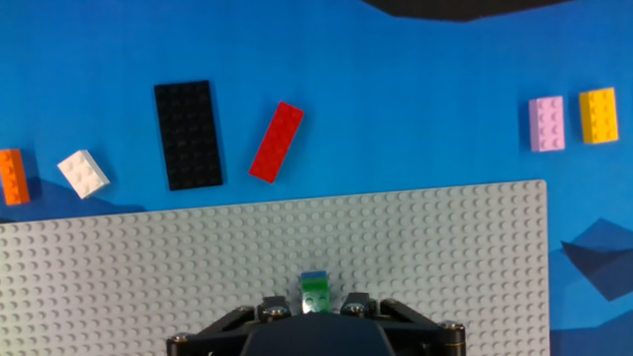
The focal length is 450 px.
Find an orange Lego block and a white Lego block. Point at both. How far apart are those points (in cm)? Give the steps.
Orange Lego block: at (12, 168), depth ≈ 25.7 cm
White Lego block: at (82, 172), depth ≈ 26.0 cm
Difference across the image ≈ 3.9 cm
Depth difference = 26.0 - 25.7 = 0.3 cm
Straight-line distance = sqrt(difference across the image^2 + depth difference^2) = sqrt(3.9^2 + 0.3^2) = 3.9 cm
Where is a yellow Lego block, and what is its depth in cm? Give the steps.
Position in the image: (598, 114)
Opposite edges: (596, 90), (601, 142)
Size in pixels = sqrt((601 - 596)^2 + (142 - 90)^2) = 52 px
Physical size ≈ 3.2 cm
Distance from the camera = focal length * physical size / size in pixels = 450 * 3.2 / 52 = 27.7 cm
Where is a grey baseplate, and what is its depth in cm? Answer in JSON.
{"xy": [117, 281], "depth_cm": 27.7}
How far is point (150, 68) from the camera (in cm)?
26.6
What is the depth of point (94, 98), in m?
0.27
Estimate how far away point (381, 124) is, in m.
0.28
